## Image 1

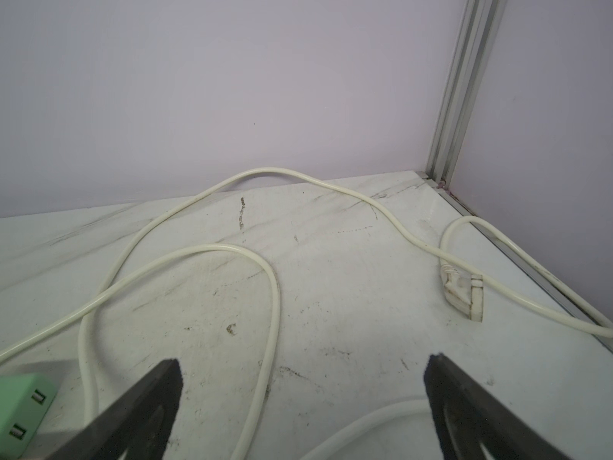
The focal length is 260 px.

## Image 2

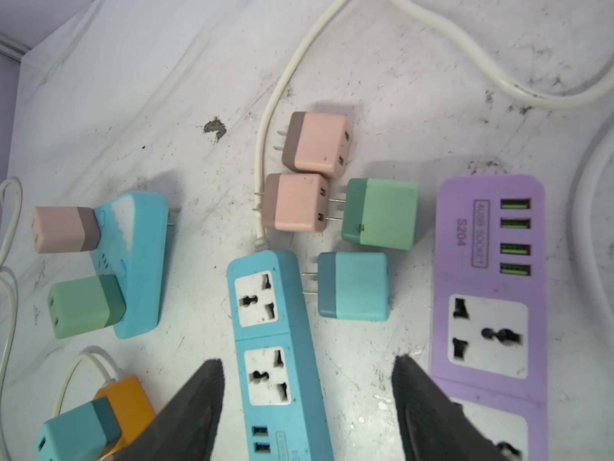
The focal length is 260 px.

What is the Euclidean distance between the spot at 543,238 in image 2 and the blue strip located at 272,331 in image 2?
approx 0.164 m
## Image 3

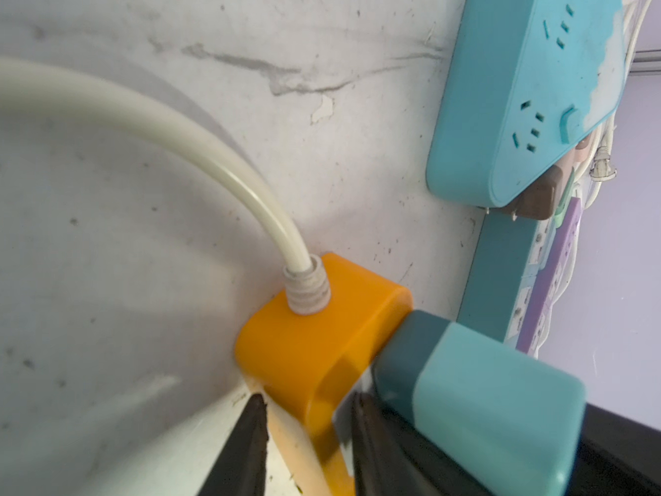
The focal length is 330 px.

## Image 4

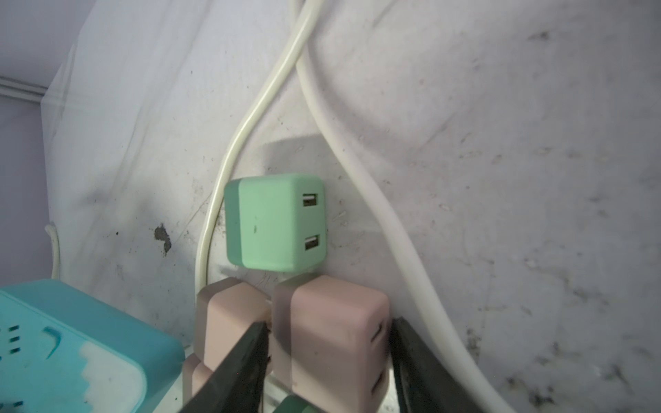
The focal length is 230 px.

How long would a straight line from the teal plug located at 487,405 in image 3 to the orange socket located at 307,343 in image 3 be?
Best guess: 0.044 m.
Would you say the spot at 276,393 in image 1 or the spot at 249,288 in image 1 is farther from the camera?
The spot at 249,288 in image 1 is deeper.
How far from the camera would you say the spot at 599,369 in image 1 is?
It's about 0.196 m away.
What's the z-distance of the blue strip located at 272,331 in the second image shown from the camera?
Approximately 0.184 m.
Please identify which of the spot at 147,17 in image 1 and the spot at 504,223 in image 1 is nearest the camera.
the spot at 147,17 in image 1
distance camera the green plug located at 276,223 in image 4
0.103 m.
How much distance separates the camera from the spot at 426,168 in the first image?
Depth: 0.465 m.
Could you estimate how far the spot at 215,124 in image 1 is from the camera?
Maybe 0.364 m.
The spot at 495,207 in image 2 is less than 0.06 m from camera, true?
no
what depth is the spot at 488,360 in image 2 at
The depth is 0.133 m.
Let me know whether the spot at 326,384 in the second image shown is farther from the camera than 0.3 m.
no
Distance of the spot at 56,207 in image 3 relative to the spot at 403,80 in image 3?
The distance is about 0.117 m.
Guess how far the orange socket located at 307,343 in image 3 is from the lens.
About 0.090 m.
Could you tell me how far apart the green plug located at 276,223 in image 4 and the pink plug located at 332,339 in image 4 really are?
My estimate is 0.049 m.
